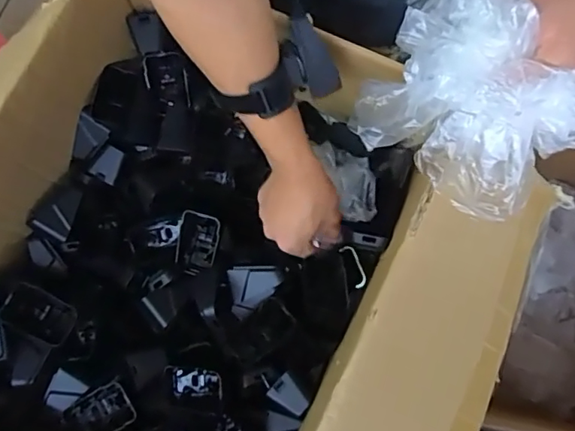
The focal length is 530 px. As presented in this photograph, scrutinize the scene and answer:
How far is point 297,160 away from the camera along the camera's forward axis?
1.555 ft

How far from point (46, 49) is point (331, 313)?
380mm

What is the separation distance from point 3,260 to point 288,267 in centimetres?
31.1

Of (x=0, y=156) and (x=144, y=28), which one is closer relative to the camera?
(x=0, y=156)

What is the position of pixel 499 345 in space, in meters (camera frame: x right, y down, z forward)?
(0.201, 0.124, 0.509)

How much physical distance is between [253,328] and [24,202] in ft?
0.918

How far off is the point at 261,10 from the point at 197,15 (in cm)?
5.7

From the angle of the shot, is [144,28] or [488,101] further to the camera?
[144,28]

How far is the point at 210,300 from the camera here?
1.737ft

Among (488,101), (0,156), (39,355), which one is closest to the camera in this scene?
(488,101)

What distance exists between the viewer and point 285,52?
43.5 centimetres

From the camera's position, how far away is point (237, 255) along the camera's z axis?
599mm

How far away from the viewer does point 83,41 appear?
52.9 centimetres

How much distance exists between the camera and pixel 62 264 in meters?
0.608

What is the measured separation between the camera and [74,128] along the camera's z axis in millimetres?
589

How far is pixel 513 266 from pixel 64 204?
0.476 meters

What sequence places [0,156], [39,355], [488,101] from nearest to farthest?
1. [488,101]
2. [0,156]
3. [39,355]

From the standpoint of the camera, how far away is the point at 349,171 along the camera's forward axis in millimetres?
565

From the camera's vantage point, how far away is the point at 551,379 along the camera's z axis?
3.513 feet

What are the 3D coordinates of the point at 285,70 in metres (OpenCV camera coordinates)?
(-0.002, -0.121, 0.435)

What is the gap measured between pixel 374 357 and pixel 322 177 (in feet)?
0.557

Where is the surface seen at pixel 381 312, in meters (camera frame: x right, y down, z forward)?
(0.073, 0.076, 0.417)
